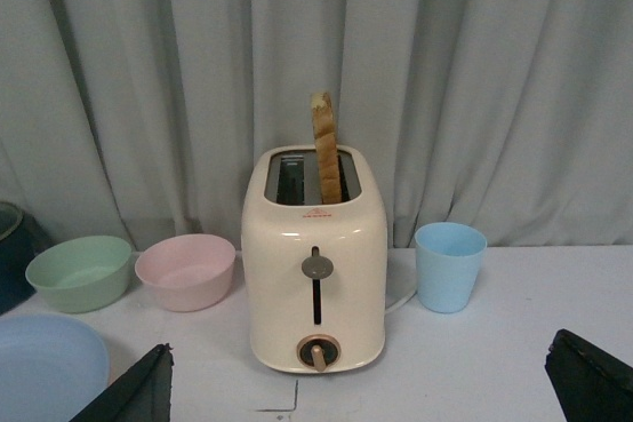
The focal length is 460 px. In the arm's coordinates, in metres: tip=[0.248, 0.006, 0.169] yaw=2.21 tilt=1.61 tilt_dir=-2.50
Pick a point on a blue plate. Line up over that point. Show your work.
Blue plate: pixel (6, 388)
Spot straight below the gripper: below the image
Offset right in the image ≈ -0.293 m
Offset up in the image ≈ 0.229 m
Image right, in the arm's axes = (cos(yaw), sin(yaw)) = (cos(2.21), sin(2.21)) = (-0.597, 0.803)
Image up, in the arm's axes = (-sin(yaw), cos(yaw)) = (-0.803, -0.597)
Move = offset right * image right + offset up * image up = -0.293 * (-0.597, 0.803) + 0.229 * (-0.803, -0.597) = (-0.009, -0.372) m
Goal = tip + move = (0.248, 0.006) + (-0.009, -0.372) = (0.239, -0.366) m
Distance to move = sqrt((-0.009)^2 + (-0.372)^2) = 0.372 m
Lined up to begin with (within 0.02 m)? 0.372 >= 0.02, so no
